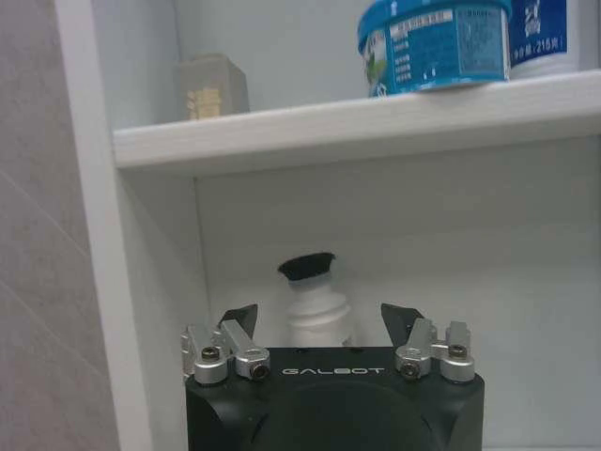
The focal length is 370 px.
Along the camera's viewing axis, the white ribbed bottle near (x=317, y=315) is 23cm out.
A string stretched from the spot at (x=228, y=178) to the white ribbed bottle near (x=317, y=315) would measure 11cm.
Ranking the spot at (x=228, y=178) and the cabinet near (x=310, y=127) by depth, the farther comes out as the spot at (x=228, y=178).
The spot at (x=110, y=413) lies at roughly 29cm from the camera.
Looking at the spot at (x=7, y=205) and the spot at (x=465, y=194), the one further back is the spot at (x=7, y=205).
